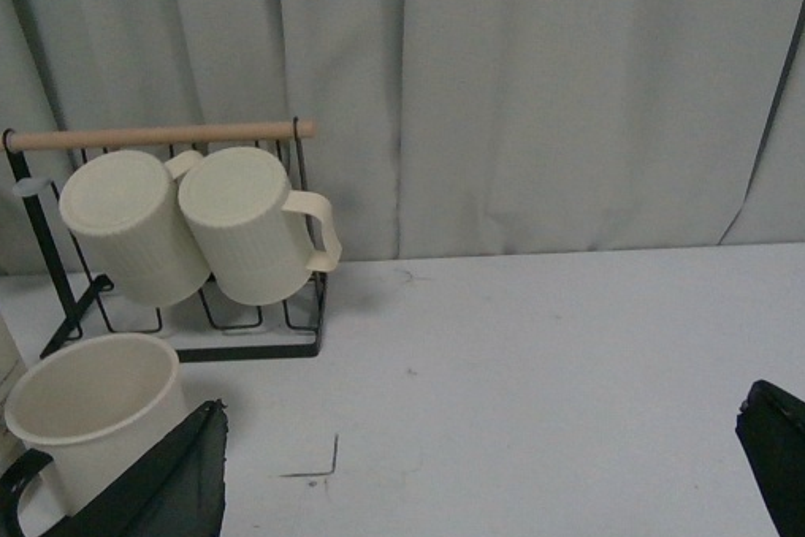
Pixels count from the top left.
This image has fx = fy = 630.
### Does the end effector need a leftward or rightward shift to align with the cup located at (x=241, y=208)?
a. left
b. right
a

### How far does the hand have to reach forward to get level with the cup located at (x=241, y=208)?
a. 0.306 m
b. 0.198 m
a

